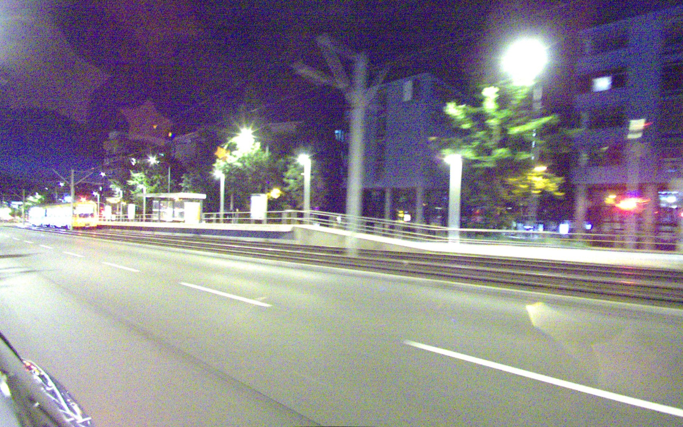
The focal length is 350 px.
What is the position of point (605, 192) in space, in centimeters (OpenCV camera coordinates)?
(2809, -197, 3694)

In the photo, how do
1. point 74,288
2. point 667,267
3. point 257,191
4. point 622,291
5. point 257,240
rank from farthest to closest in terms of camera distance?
point 257,191 → point 257,240 → point 667,267 → point 74,288 → point 622,291

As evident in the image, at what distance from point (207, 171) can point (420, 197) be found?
3175cm

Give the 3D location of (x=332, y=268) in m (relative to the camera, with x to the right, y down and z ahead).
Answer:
(-0.11, 1.60, 10.40)

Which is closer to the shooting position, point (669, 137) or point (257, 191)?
point (669, 137)

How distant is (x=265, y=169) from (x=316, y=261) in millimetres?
34627

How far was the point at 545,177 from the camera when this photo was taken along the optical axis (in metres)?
23.5

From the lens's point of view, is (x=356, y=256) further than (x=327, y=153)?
No

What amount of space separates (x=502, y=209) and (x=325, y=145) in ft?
163

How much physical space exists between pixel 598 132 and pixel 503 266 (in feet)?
98.3

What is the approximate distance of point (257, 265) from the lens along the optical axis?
35.8 ft

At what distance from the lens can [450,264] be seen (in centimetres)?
1137

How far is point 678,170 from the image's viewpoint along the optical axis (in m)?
28.5

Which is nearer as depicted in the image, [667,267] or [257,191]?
[667,267]

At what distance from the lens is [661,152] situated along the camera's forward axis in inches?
1154

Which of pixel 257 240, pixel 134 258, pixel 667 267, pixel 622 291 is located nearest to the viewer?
pixel 622 291

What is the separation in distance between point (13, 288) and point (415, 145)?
42.8 meters

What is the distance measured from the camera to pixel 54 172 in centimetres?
4215

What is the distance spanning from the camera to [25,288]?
25.9ft

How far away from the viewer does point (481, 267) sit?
10736mm

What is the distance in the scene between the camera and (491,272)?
29.4 ft

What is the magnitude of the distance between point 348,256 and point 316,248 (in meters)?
4.08

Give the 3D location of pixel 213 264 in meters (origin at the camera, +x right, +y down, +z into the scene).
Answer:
(-3.91, 1.62, 11.34)
